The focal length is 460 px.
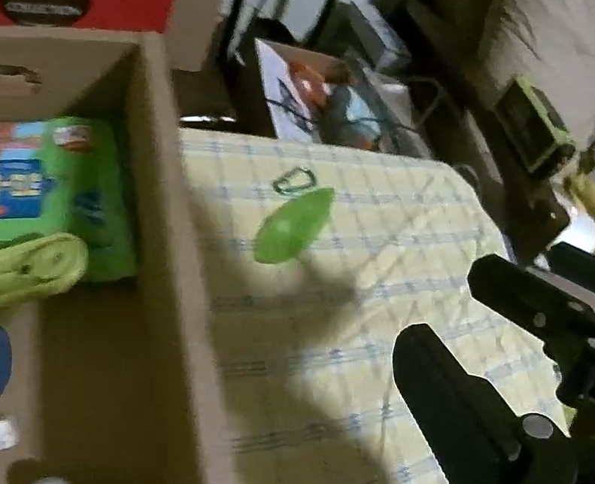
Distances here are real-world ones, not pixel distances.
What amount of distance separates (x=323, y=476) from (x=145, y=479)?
109 millimetres

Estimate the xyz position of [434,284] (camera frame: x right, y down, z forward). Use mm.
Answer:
(122, 38, 399)

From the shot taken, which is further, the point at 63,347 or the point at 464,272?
the point at 464,272

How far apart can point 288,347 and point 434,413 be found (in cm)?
21.8

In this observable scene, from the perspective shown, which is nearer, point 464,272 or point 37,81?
point 37,81

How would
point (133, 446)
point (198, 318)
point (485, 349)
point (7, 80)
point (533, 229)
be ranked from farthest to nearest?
point (533, 229), point (485, 349), point (7, 80), point (133, 446), point (198, 318)

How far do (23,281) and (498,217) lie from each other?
65.9 cm

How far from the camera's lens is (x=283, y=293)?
1.076 feet

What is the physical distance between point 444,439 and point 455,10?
1075 millimetres

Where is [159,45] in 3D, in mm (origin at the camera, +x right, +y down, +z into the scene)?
(-87, -129, 276)

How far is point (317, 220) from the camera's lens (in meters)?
0.379

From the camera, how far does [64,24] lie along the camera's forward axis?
47.3 cm

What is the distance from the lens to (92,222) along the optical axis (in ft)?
0.880

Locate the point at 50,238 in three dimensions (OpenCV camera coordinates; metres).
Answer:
(-0.133, 0.000, 0.227)

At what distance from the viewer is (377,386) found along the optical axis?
31.7 centimetres

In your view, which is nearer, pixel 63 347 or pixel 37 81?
pixel 63 347

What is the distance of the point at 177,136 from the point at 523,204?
1.856 feet

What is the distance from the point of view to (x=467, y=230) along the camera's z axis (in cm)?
46.2

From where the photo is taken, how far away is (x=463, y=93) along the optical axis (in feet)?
2.567

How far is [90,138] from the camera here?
0.297 m

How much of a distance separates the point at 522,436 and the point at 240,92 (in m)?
0.713

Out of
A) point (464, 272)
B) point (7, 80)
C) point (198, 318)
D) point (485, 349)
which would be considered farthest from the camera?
point (464, 272)

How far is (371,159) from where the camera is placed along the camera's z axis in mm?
460
